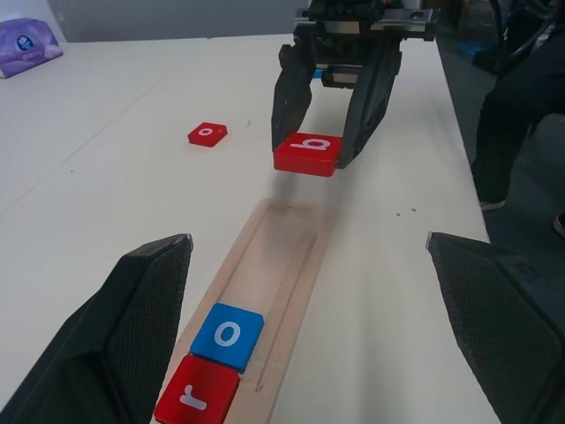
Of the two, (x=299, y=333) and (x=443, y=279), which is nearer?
(x=443, y=279)

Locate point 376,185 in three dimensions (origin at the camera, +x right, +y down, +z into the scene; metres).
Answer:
(0.081, -0.025, 0.299)

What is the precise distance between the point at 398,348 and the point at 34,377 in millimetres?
179

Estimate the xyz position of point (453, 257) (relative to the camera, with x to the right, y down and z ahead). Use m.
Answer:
(0.044, 0.011, 0.090)

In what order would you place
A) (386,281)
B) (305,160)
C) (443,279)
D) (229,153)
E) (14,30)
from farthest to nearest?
1. (14,30)
2. (229,153)
3. (386,281)
4. (305,160)
5. (443,279)

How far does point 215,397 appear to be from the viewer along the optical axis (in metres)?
0.17

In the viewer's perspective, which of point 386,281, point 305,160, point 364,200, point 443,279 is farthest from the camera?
point 364,200

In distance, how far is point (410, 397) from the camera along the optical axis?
0.17 meters

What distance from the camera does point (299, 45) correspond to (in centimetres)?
20.7

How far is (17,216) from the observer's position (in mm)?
310

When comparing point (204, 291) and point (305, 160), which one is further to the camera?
point (204, 291)

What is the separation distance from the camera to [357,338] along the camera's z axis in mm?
198

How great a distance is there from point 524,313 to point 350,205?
0.720 ft

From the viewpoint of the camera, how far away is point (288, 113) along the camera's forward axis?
194 mm

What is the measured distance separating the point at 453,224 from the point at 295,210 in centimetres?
12.1

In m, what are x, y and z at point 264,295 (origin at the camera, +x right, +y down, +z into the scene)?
(-0.012, 0.052, 0.221)

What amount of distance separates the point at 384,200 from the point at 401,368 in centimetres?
13.8

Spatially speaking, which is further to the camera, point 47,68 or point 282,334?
point 47,68

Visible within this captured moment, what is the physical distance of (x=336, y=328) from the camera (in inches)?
8.00

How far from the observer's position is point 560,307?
6.2cm

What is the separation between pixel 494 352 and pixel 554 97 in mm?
1096

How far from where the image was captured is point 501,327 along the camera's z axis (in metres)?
0.07

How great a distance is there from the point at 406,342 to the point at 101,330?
0.18m
